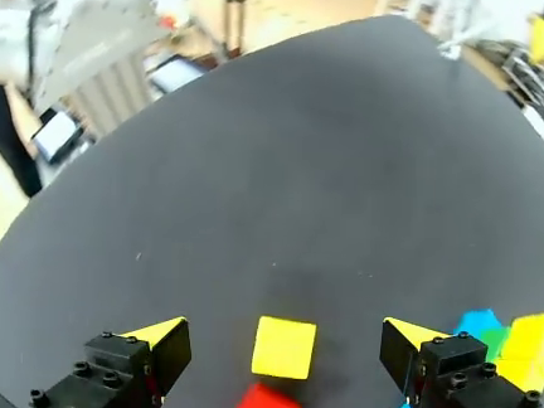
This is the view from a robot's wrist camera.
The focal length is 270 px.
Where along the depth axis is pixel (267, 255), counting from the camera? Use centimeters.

Around 17.0 cm.

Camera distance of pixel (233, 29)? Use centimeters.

Around 157.8 cm.

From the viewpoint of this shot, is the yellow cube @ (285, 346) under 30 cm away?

yep

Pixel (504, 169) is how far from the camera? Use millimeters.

I'd say 231 mm.

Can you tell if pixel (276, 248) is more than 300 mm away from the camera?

nope

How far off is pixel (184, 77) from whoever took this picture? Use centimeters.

I'd say 83.2 cm.

